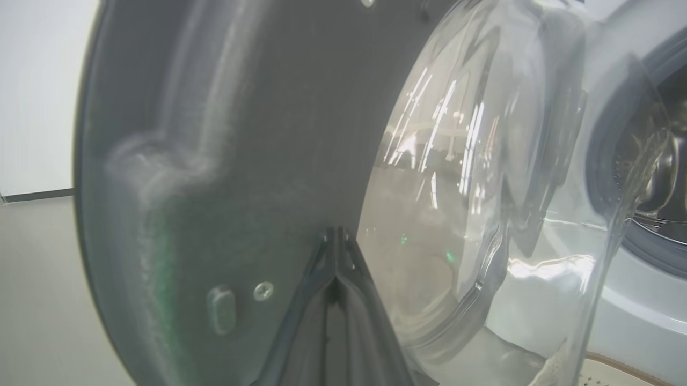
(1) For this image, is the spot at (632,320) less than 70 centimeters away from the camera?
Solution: yes
